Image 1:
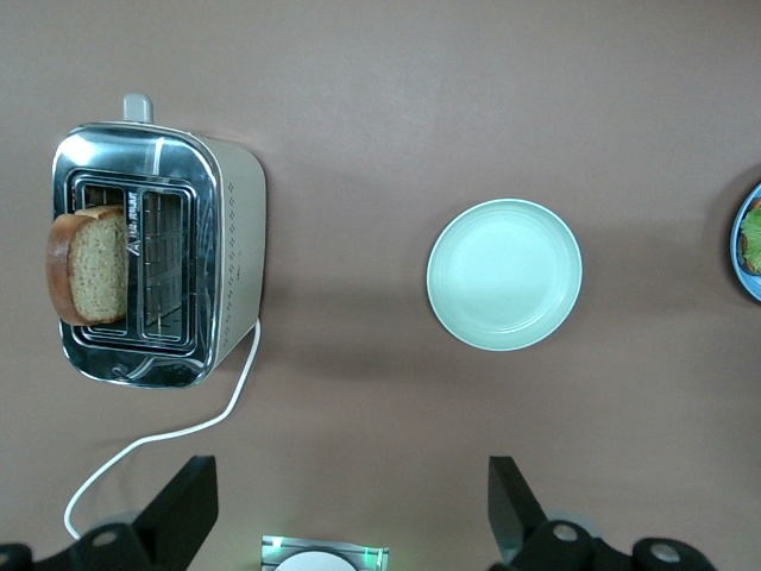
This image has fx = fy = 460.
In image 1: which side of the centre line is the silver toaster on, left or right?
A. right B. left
B
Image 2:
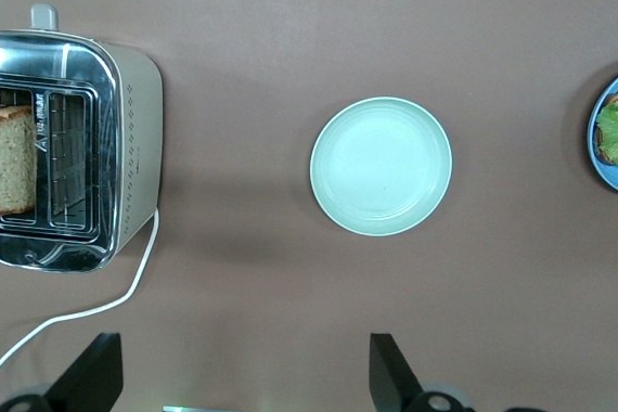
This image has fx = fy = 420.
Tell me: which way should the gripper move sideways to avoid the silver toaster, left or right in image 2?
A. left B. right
B
